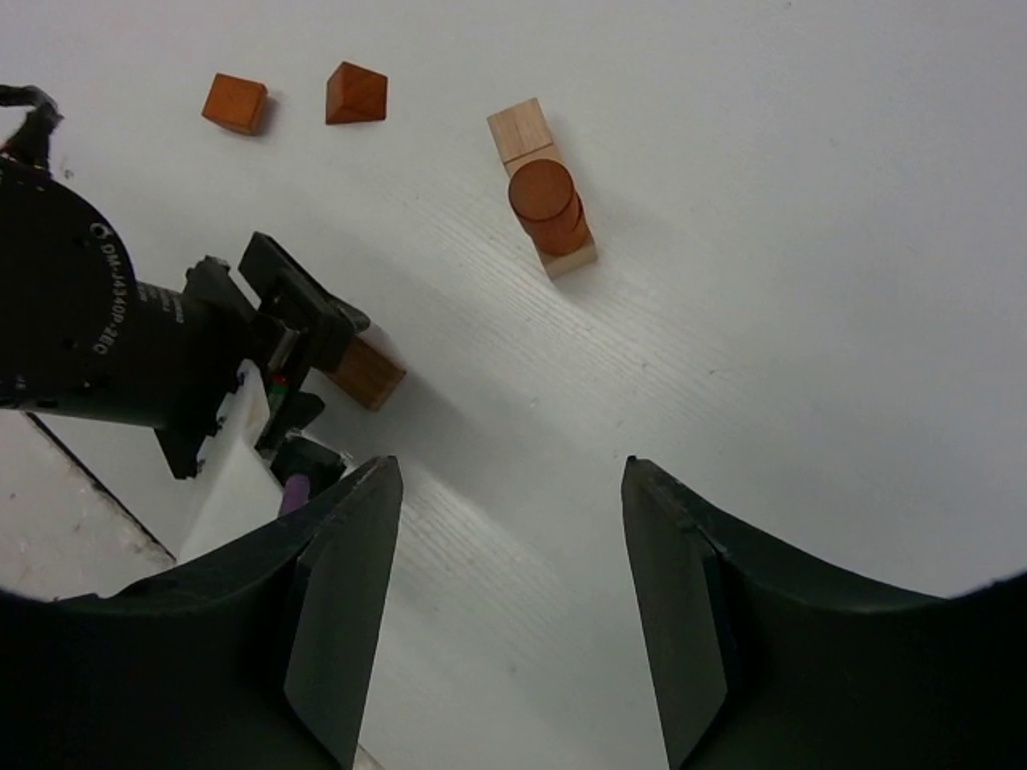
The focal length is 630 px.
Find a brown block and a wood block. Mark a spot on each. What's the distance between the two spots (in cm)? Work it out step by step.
Brown block: at (358, 92), depth ≈ 38.2 cm
Wood block: at (365, 376), depth ≈ 36.6 cm
Offset in the image plane ≈ 17.3 cm
Depth offset = 38.2 - 36.6 = 1.6 cm
Total distance = √(offset in the image plane² + depth offset²) = √(17.3² + 1.6²) = 17.4 cm
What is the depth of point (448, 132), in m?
0.381
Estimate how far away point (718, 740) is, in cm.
7.9
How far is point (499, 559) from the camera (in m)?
0.351
